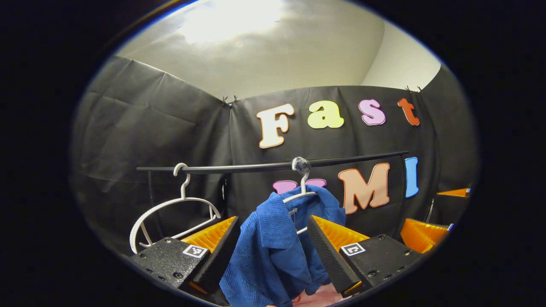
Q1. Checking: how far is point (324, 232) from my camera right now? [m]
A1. It's about 0.104 metres away.

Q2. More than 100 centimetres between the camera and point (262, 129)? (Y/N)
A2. N

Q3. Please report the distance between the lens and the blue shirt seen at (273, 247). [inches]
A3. About 6.5 inches from the camera.

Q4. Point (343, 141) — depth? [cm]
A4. It's about 70.3 centimetres away.

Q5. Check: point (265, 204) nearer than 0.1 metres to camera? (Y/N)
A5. N

